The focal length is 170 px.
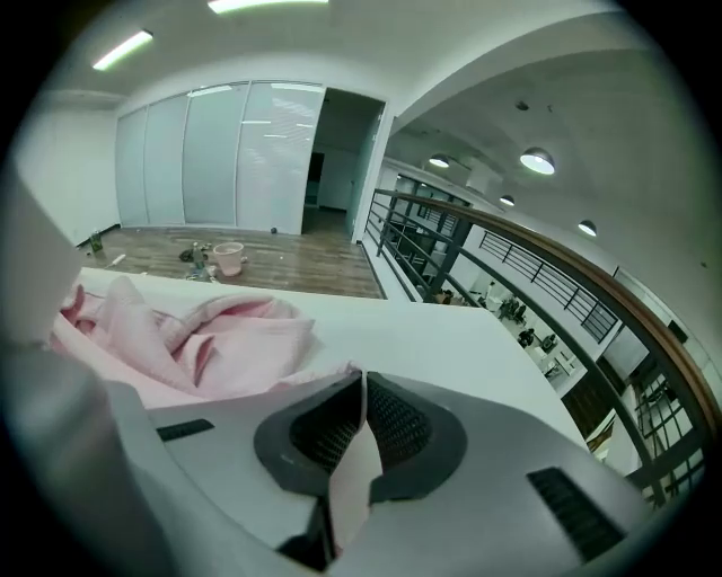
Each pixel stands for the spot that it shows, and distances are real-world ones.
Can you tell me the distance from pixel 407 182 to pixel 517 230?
6363 millimetres

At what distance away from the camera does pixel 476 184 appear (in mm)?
3793

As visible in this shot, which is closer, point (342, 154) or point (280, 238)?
point (280, 238)

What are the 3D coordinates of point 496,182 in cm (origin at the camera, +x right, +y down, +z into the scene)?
(407.1, -349.4, 393.8)

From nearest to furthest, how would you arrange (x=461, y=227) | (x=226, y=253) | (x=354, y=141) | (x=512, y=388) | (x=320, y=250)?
(x=512, y=388), (x=461, y=227), (x=226, y=253), (x=320, y=250), (x=354, y=141)

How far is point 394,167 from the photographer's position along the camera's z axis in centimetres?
470.7

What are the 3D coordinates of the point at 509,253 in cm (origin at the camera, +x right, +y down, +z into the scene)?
(550.1, -155.4, 529.9)

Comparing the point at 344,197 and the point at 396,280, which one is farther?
the point at 344,197

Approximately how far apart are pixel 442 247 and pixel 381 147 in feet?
20.821

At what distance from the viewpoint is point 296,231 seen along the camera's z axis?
2.683 meters

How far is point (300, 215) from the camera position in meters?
2.549

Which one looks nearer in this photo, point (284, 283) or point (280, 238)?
point (284, 283)

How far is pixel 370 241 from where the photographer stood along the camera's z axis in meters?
2.861

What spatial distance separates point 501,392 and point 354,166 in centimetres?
596.0

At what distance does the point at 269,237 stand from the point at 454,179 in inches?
232.89

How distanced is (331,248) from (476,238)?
7.163 m

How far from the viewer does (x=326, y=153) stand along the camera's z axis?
4.093m

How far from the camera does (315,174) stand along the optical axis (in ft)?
14.435

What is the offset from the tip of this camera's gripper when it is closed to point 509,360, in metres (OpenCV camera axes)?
(0.222, 0.048, 0.094)

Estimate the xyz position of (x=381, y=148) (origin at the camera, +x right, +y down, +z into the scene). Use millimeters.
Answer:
(224, -2212, 2098)

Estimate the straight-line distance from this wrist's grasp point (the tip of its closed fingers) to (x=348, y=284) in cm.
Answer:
167.1

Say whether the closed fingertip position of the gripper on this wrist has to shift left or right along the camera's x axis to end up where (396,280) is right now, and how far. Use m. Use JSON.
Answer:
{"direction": "right", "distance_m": 0.338}

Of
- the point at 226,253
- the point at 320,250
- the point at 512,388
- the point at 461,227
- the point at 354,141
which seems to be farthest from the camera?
the point at 354,141

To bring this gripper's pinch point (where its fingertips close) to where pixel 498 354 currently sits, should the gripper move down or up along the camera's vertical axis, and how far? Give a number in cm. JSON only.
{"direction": "down", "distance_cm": 3.9}

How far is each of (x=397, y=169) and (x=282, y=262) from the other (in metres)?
5.119

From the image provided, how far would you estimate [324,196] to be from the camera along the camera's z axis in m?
4.876

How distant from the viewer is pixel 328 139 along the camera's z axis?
3697 millimetres
